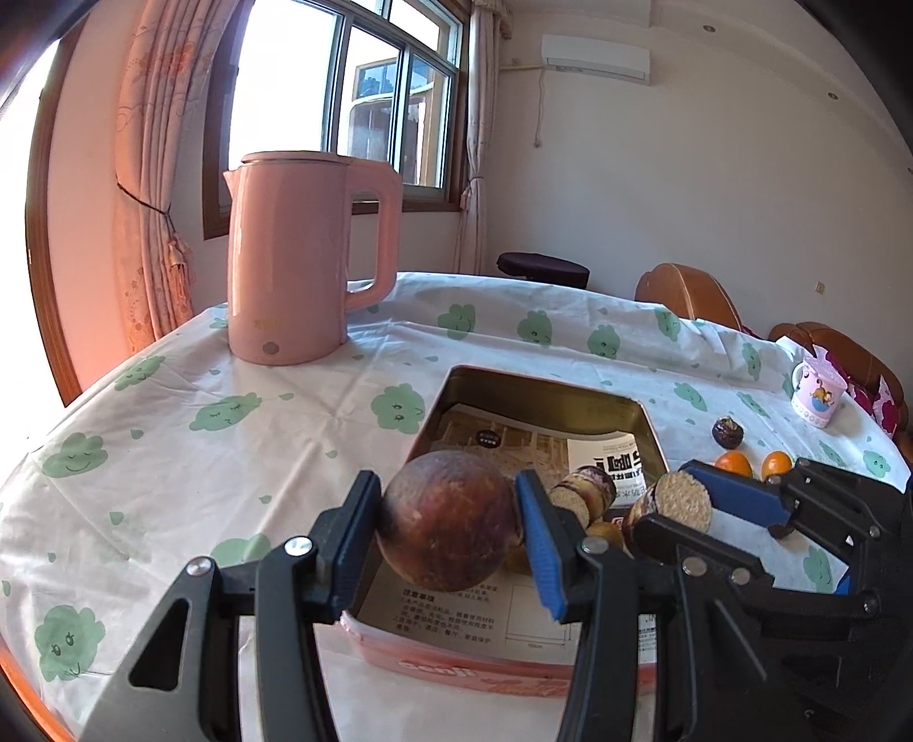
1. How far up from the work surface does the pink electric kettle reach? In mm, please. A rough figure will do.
197 mm.
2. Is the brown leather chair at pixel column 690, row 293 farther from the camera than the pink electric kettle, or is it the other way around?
The brown leather chair.
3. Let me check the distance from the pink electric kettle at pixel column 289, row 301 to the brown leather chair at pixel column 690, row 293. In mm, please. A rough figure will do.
1472 mm.
